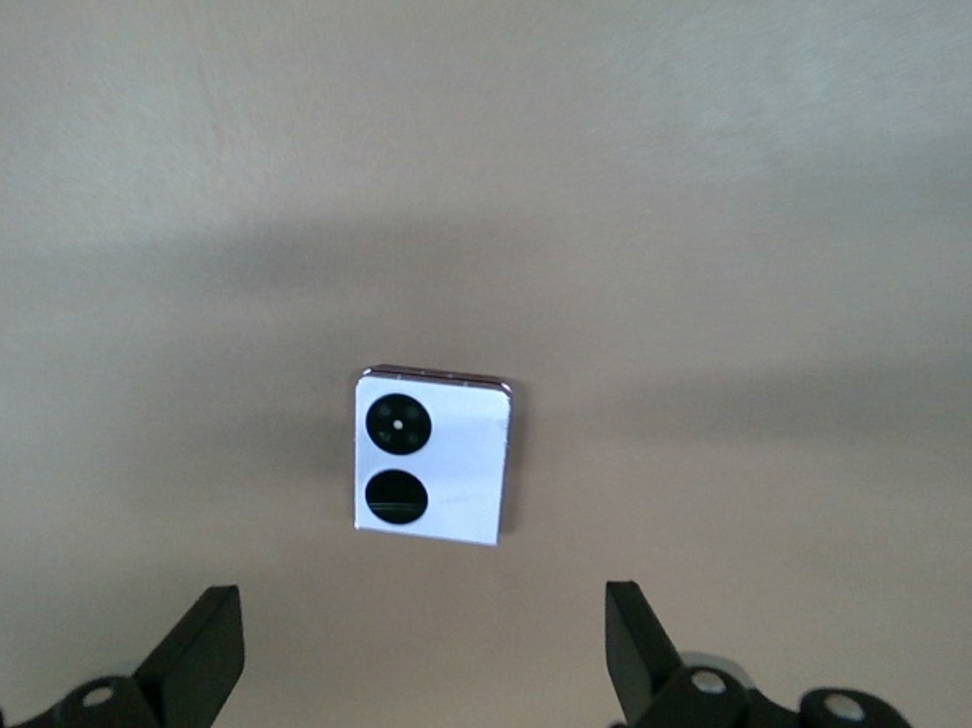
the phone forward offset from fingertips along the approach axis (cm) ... 13
